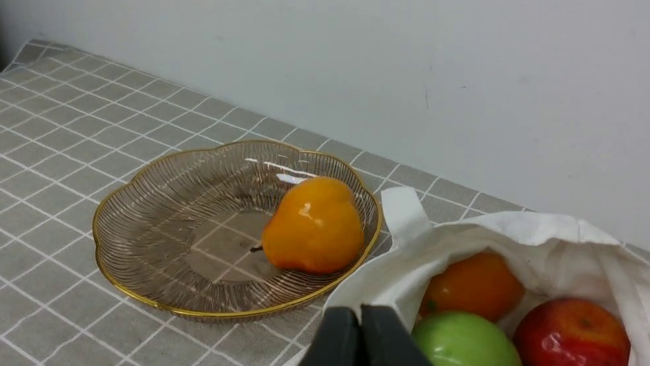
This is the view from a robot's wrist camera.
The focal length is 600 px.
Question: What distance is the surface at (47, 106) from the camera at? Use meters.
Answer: 0.659 meters

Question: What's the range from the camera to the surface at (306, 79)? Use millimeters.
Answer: 650 millimeters

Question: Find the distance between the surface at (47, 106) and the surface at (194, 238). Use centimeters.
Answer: 28.5 centimeters

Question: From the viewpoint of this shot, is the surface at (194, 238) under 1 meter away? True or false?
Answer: True

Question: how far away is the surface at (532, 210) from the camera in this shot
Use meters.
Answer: 0.578 meters

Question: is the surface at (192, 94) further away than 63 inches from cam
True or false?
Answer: False

